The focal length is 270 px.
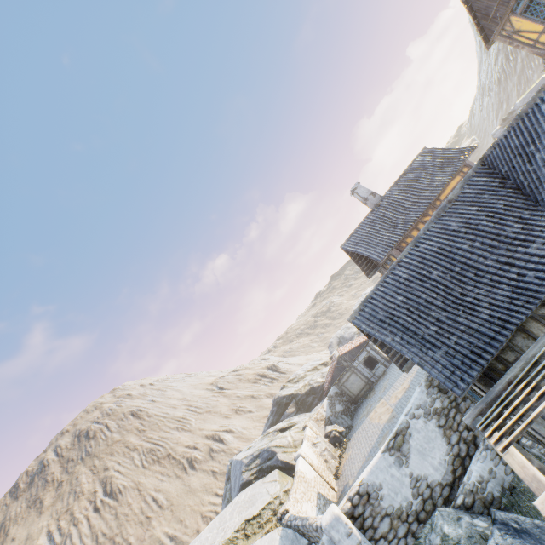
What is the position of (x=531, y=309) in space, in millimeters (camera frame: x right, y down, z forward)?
(6226, 889, 6543)

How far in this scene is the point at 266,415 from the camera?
5628 cm

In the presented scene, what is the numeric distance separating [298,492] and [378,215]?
59.4 feet

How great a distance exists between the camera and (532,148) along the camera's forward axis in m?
7.91

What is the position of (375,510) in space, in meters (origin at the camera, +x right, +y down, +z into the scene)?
(3.19, 7.34, 8.41)

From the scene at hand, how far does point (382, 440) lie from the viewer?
17.4 metres

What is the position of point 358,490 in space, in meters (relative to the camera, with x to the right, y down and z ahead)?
(2.73, 6.91, 8.62)

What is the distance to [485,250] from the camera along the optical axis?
27.0 ft

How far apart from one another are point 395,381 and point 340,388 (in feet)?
23.3

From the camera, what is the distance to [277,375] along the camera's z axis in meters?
69.9

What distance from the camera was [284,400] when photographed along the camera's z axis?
40.5m

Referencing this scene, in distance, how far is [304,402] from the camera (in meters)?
39.6

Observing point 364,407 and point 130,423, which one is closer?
point 364,407

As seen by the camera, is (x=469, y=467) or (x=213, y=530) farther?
(x=213, y=530)

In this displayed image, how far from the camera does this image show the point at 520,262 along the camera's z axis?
741 centimetres

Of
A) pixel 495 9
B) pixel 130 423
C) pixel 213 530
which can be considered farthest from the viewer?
pixel 130 423

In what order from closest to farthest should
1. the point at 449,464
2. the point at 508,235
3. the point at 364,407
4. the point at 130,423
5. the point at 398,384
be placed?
the point at 508,235
the point at 449,464
the point at 398,384
the point at 364,407
the point at 130,423

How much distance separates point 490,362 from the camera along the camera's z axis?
691cm

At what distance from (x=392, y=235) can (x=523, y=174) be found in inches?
378

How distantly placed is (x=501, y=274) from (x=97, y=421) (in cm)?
9223

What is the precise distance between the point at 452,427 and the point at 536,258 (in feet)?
20.0

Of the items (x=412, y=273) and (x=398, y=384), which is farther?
(x=398, y=384)

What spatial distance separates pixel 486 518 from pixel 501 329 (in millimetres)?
5288
